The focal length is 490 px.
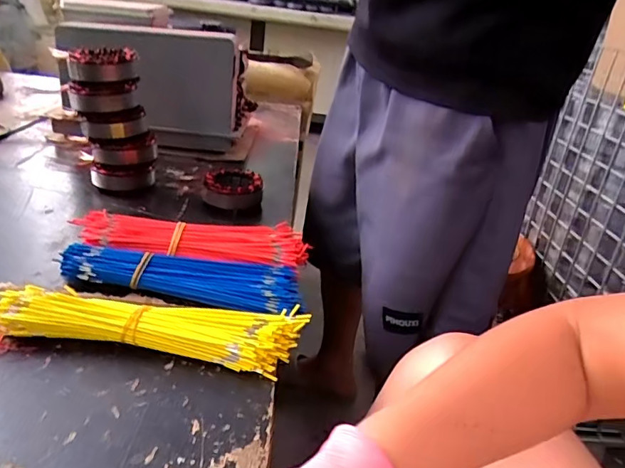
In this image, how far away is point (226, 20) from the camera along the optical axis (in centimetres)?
264.4

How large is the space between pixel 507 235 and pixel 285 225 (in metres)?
0.259

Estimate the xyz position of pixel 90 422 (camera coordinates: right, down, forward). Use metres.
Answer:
(-0.163, 0.139, 0.364)

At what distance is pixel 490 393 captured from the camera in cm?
28.2

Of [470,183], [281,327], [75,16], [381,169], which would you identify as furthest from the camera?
[75,16]

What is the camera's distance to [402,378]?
1.654 ft

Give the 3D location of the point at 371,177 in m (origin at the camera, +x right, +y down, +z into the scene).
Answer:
(0.075, -0.072, 0.629)

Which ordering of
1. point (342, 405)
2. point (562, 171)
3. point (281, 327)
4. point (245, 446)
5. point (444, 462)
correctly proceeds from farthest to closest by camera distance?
point (342, 405) > point (562, 171) > point (281, 327) > point (245, 446) > point (444, 462)

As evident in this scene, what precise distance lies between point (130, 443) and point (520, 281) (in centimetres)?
84.2

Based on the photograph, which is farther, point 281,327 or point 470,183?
point 470,183

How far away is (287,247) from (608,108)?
0.703 meters

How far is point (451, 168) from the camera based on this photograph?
53.7 cm

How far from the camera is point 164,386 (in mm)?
401

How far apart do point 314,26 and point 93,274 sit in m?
2.289

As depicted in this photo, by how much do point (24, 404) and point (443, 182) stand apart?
1.443 ft

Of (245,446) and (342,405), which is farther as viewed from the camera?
(342,405)

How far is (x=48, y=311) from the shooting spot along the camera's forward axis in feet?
1.396

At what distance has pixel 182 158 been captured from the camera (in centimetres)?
85.1

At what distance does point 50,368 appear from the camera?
406 mm

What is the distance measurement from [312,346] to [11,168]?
736 millimetres

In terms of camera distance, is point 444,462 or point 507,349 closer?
point 444,462

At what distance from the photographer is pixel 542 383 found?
0.959ft

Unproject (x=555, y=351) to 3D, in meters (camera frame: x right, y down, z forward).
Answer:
(0.150, 0.072, 0.305)
